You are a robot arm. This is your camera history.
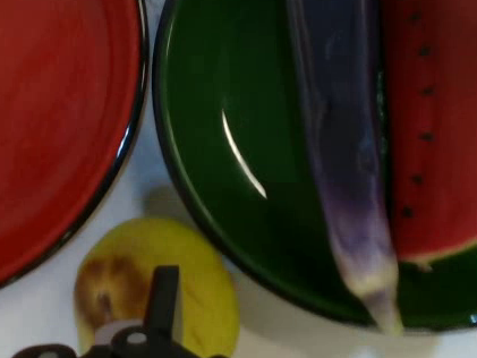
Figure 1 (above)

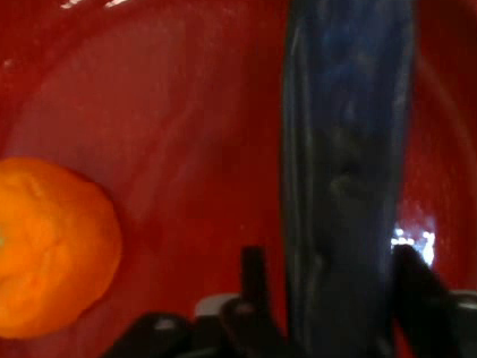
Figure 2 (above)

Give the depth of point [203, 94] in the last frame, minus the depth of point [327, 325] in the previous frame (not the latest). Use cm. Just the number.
-5.9
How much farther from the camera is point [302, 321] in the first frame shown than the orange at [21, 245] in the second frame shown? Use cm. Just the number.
11.9
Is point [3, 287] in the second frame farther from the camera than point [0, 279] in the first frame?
No.
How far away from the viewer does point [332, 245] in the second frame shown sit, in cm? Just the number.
17.2
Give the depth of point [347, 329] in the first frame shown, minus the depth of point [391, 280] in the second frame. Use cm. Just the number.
15.5
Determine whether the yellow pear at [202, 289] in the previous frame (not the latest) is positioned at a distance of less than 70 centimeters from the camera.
Yes.
